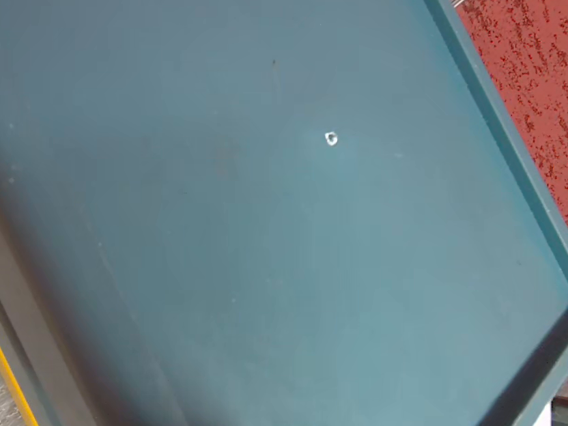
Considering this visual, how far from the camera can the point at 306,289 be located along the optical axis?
12.3 cm

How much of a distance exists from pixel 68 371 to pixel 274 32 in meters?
0.107

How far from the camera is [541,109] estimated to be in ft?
2.153

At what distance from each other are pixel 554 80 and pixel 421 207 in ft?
1.878

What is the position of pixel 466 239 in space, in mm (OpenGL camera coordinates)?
(60, -10, -169)

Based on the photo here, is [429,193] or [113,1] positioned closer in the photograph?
[113,1]

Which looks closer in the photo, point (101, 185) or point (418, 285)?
point (101, 185)

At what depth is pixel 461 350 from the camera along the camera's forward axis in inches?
5.98

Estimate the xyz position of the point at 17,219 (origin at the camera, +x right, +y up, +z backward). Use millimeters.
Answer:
(-53, -1, -84)

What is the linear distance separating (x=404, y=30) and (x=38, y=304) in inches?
6.10

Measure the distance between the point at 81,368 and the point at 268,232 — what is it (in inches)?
2.24

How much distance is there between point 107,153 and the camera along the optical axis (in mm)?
101

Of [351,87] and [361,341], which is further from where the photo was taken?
[351,87]

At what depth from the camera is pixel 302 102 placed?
0.143m

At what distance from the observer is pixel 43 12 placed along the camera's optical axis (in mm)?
102

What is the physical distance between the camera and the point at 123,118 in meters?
0.106

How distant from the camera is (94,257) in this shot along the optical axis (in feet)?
0.282

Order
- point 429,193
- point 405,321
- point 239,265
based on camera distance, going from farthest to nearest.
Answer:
point 429,193
point 405,321
point 239,265

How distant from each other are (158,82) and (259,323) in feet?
0.202

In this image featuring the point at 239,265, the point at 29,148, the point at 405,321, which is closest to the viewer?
the point at 29,148

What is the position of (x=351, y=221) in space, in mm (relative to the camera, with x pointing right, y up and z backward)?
(18, -3, -140)

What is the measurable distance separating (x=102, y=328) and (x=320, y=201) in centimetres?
7.3

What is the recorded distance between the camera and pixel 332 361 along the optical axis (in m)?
0.121
